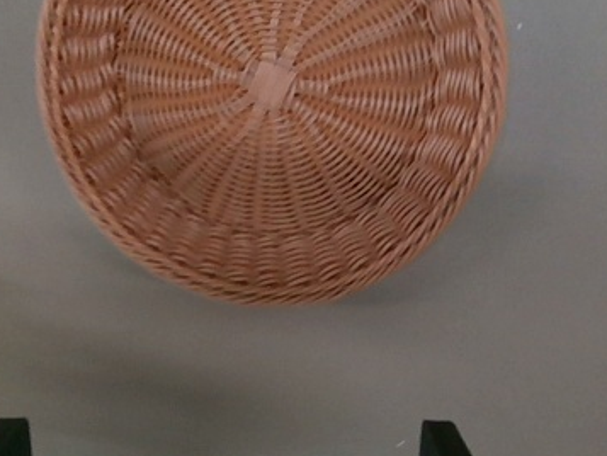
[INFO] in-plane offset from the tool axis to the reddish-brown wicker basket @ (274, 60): right: 0.010m, up: 0.111m
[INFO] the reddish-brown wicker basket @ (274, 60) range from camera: 0.453m
